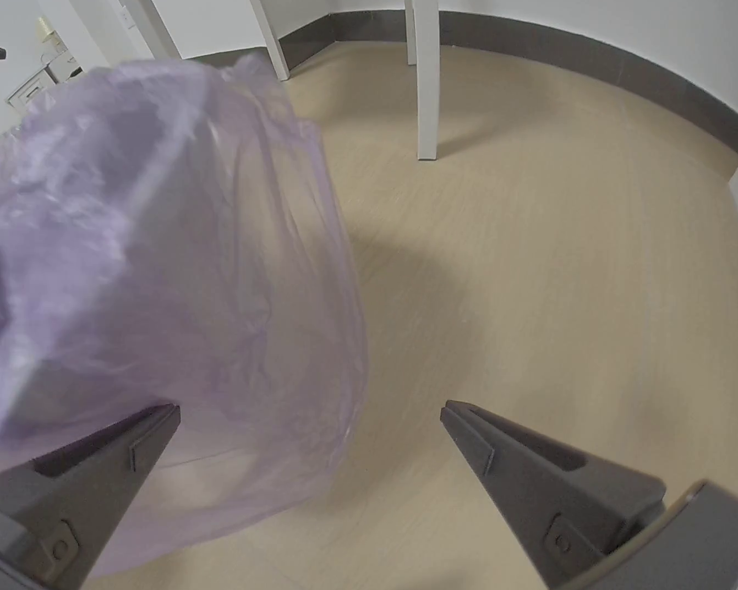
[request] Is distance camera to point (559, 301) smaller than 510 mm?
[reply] yes
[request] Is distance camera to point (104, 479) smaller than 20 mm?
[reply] no
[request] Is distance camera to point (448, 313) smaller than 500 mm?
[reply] yes
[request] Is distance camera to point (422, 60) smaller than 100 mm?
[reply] no
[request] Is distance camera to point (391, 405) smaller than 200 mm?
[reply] no
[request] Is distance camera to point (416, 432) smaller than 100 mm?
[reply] no
